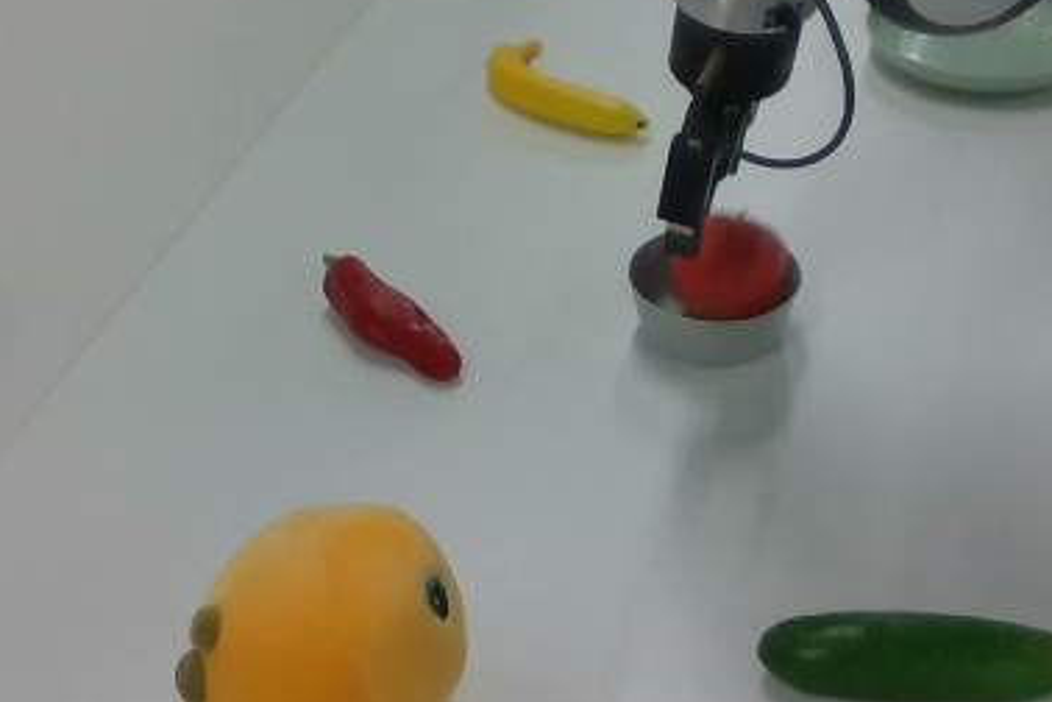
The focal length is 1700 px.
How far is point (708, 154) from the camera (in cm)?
100.2
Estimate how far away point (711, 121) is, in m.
1.026
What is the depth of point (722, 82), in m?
1.002
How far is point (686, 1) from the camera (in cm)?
97.8
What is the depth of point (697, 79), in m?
1.010
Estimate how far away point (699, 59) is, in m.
1.000
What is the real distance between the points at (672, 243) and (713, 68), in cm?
12.7
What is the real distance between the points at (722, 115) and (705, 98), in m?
0.015
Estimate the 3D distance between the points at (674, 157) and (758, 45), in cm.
8.1
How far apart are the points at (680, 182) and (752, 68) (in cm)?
8.0
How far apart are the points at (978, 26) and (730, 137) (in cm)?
20.8
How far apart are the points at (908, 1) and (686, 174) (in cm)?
20.4
